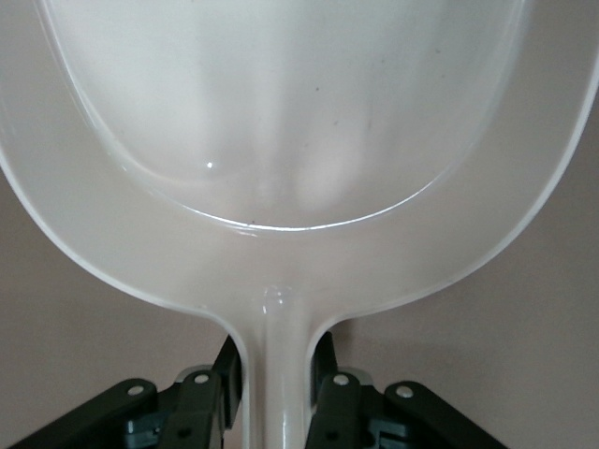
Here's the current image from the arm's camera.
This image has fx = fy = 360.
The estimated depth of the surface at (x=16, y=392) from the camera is 25 centimeters.
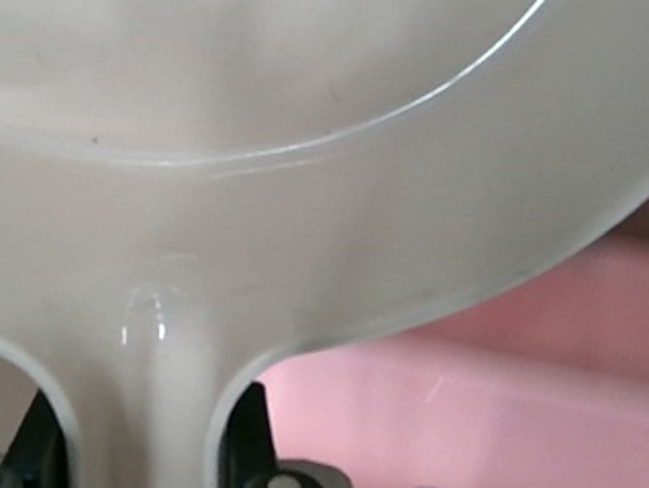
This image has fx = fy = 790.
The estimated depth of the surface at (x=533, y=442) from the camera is 46 centimeters.
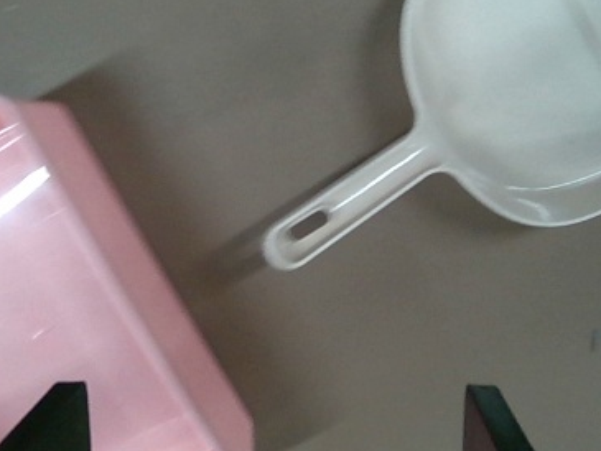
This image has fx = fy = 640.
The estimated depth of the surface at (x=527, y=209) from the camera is 47 centimeters.
